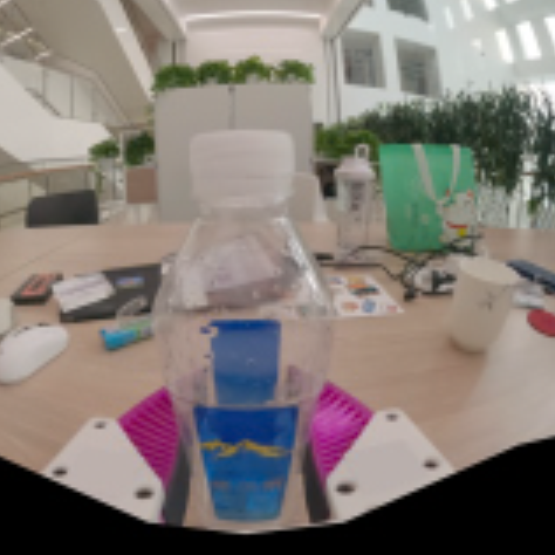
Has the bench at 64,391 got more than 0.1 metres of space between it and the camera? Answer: Yes.
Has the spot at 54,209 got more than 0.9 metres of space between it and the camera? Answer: Yes.
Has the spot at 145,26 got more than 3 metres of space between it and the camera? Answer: Yes.
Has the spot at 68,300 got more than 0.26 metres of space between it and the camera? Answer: Yes.
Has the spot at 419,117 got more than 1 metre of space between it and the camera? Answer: Yes.
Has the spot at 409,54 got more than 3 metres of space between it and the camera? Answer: Yes.
